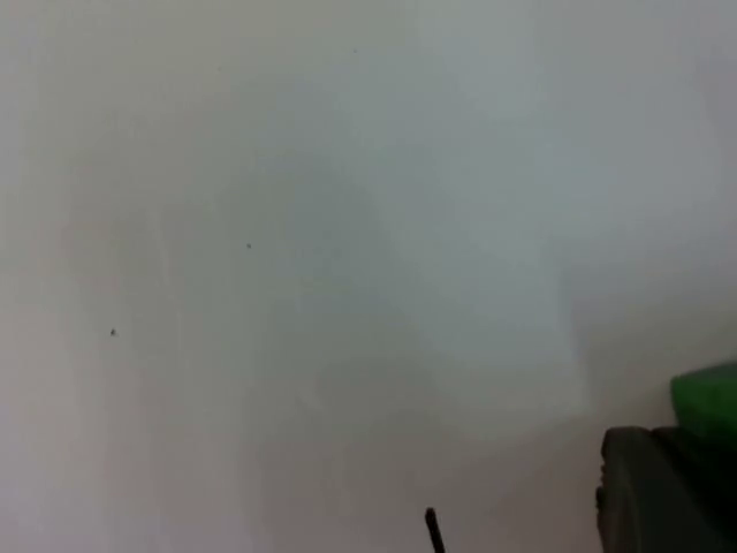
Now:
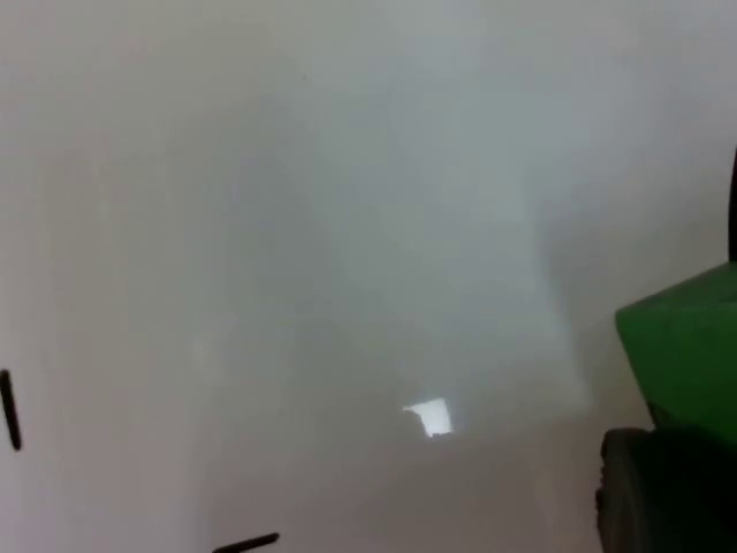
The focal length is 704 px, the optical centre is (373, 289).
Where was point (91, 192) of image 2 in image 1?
[474, 331]
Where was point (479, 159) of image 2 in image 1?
out of view
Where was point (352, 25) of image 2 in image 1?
[687, 148]
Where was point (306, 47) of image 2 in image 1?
[647, 174]
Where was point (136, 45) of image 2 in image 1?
[497, 192]
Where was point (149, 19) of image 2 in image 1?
[505, 166]
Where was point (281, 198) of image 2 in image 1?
[640, 320]
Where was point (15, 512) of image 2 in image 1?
out of view
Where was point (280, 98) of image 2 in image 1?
[628, 225]
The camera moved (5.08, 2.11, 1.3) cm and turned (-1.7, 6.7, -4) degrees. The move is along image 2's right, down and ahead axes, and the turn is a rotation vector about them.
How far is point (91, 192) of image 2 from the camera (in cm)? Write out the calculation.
Same point in image 1: (474, 331)
Lens distortion: small
Without the rotation = (474, 331) rotated by (1.7, -6.7, 4) degrees = (389, 314)
Shift in x = 389 - 91 = 298 px
Pixels from centre = 389 - 373 = 16 px
Depth = (focal length * move right - pixels from centre * move ahead) / shift = (704 * 5.08 - 16 * 1.3) / 298 = (3576.32 - 20.8) / 298 = 3555.52 / 298 = 11.9 cm
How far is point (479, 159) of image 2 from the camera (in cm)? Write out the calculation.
Same point in image 1: out of view, so can't triangulate
Estimated depth ~ 13.5 cm
